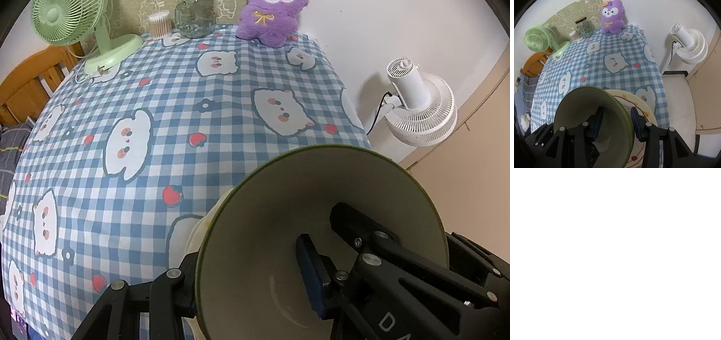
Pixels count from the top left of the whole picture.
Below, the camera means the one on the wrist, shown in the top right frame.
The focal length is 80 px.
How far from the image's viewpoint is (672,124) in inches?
28.52

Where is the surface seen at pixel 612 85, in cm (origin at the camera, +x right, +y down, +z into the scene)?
(-1.5, -1.0, 23.9)

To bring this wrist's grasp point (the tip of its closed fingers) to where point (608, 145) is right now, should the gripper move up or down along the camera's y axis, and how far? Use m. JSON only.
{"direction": "down", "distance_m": 0.061}

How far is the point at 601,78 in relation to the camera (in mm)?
256

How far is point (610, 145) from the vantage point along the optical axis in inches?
4.31

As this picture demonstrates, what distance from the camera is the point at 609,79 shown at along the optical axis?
0.250m

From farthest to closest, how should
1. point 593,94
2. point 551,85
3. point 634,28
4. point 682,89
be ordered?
point 682,89 > point 634,28 > point 551,85 > point 593,94

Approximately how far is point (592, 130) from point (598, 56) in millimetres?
298

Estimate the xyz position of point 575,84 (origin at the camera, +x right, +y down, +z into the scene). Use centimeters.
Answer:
(-15.2, -1.5, 26.8)

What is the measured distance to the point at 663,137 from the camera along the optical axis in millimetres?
63

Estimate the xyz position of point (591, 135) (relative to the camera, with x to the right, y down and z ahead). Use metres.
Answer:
(-0.025, 0.045, 0.065)

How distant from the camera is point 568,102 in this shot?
0.359 ft

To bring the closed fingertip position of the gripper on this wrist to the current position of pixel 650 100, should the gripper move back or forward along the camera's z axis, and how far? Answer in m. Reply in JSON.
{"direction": "forward", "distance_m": 0.073}

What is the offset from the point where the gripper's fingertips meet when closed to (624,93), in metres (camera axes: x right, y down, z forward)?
(0.015, -0.025, 0.046)

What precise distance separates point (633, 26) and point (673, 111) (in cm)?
98.7

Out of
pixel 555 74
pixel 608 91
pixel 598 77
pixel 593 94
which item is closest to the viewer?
pixel 593 94

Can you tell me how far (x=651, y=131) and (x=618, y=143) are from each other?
6.1cm

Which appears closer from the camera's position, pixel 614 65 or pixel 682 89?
pixel 614 65

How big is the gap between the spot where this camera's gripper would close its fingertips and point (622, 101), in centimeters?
3.9

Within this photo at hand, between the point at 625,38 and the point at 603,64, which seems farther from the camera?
the point at 625,38

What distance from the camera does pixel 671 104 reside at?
0.822m

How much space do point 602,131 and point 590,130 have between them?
6.1 cm

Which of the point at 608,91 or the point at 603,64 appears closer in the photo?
the point at 608,91

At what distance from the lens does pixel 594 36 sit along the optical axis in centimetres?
39.3

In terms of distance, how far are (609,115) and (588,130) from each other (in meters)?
0.046

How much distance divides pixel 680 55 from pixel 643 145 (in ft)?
1.831

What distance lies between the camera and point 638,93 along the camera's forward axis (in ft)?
0.712
